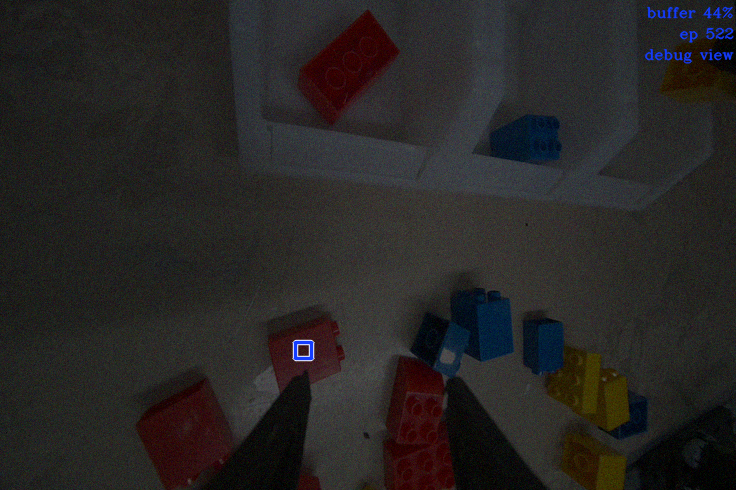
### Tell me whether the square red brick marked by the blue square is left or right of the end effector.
Left

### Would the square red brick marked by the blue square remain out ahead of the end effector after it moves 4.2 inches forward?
No

